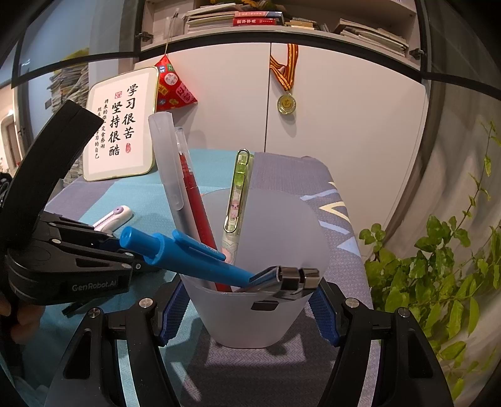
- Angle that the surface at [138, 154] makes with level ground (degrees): 64 degrees
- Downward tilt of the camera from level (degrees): 34 degrees
